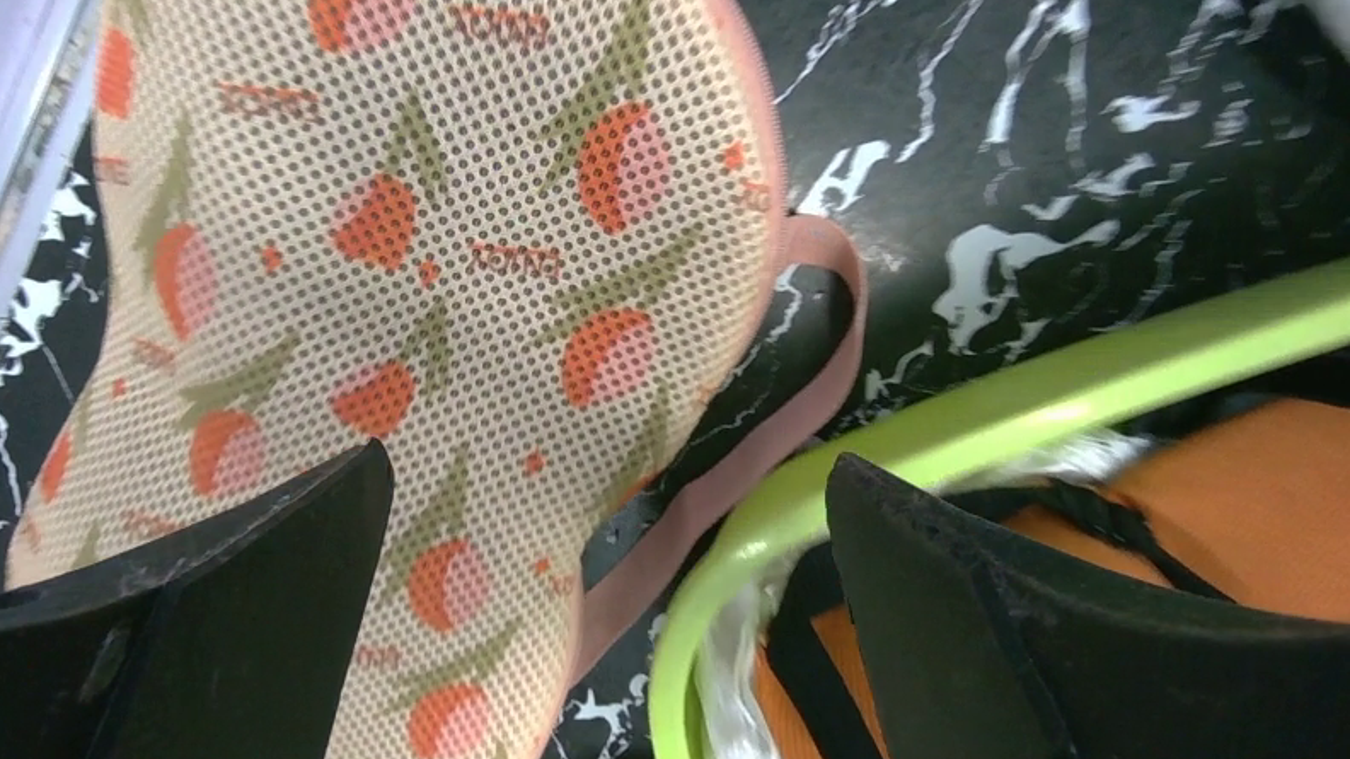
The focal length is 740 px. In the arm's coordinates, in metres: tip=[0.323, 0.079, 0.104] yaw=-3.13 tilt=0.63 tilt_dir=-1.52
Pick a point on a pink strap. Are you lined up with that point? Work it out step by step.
Pink strap: at (624, 594)
Where the gripper would land, going straight down: (612, 403)
Gap right in the picture ≈ 0.003 m
Gap up in the picture ≈ -0.078 m
Picture right, in the arm's axes = (cos(yaw), sin(yaw)) = (cos(-3.13), sin(-3.13)) = (-1.000, -0.012)
Picture up, in the arm's axes = (-sin(yaw), cos(yaw)) = (0.012, -1.000)
Move = gap right · picture right + gap up · picture up = 0.003 · (-1.000, -0.012) + (-0.078) · (0.012, -1.000) = (-0.004, 0.078) m
Goal = tip + move = (0.323, 0.079) + (-0.004, 0.078) = (0.319, 0.157) m
Length of the move = √((-0.004)² + 0.078²) = 0.078 m
Lined up (within 0.02 m)? 0.078 ≥ 0.02, so no
